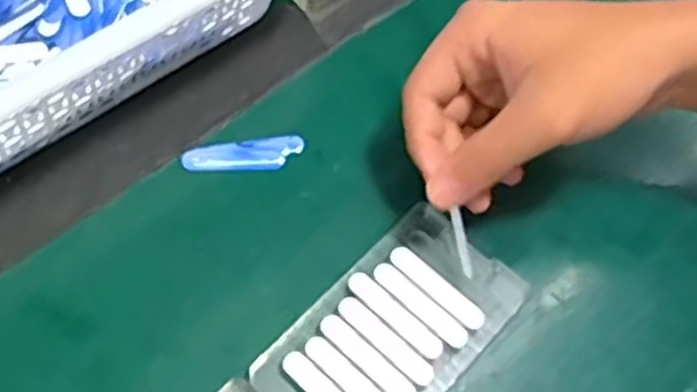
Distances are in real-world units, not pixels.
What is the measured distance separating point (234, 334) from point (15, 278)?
105 millimetres

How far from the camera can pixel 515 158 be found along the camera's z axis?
34.5 centimetres

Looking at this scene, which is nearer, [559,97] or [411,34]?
[559,97]

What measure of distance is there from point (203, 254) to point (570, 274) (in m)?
0.176

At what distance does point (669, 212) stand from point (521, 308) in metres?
0.098

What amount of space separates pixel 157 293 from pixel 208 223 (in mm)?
43

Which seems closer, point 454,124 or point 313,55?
point 454,124

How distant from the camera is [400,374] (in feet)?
1.163

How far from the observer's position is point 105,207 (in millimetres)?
387

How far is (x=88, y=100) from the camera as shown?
38.7cm

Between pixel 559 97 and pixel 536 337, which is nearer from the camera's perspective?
pixel 559 97

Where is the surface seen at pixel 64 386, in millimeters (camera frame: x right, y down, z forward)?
(-124, 83, 345)

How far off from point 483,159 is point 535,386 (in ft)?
0.353

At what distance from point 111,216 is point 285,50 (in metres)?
0.136

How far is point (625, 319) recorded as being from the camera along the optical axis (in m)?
0.386

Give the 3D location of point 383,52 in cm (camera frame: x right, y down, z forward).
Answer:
(1.9, -8.1, 45.4)

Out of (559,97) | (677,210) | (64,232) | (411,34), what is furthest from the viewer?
(411,34)

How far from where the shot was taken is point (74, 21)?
1.341 ft

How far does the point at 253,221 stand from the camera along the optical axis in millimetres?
399

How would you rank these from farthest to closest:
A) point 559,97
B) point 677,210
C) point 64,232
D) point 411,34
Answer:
point 411,34
point 677,210
point 64,232
point 559,97

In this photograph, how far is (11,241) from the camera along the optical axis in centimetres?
37.3

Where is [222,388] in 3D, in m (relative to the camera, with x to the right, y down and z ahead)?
(-0.055, 0.083, 0.346)

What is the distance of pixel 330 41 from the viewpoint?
45.6 centimetres
